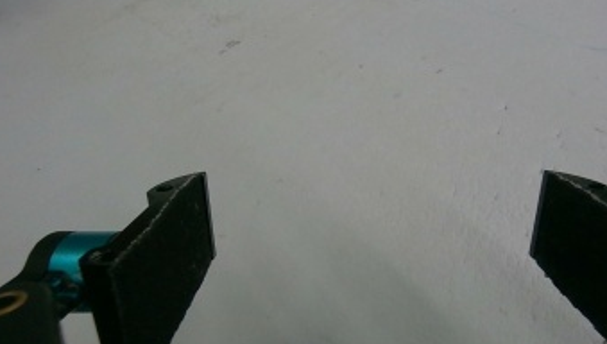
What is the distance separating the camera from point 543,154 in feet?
0.560

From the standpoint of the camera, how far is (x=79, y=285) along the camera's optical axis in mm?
69

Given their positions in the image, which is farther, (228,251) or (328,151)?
(328,151)

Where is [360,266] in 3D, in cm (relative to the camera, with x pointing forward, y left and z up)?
(14.6, -2.2, -3.6)

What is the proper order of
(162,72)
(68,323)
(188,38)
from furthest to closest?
1. (188,38)
2. (162,72)
3. (68,323)

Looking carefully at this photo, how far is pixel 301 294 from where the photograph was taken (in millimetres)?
141

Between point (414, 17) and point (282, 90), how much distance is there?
4.25 inches

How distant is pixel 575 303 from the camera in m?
0.079

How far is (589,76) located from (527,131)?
6.3cm

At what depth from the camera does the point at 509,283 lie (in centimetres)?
13.5

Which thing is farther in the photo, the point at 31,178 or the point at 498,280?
the point at 31,178

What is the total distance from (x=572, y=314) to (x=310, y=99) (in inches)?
5.85

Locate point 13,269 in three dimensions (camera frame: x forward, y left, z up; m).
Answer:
(0.161, 0.114, -0.039)

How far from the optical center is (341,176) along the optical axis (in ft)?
0.570

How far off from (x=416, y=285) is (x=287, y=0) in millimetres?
218

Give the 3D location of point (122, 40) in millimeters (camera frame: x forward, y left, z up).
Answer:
(259, 116, 85)

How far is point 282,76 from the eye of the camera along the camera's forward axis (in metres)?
0.222

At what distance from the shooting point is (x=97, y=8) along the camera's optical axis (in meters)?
0.289

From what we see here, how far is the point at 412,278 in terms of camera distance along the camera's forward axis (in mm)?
141

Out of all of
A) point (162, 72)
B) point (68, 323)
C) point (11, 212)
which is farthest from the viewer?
point (162, 72)

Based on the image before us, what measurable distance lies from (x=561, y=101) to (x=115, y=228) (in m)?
0.221

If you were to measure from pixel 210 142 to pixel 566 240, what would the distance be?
156 mm

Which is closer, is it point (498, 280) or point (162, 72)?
point (498, 280)
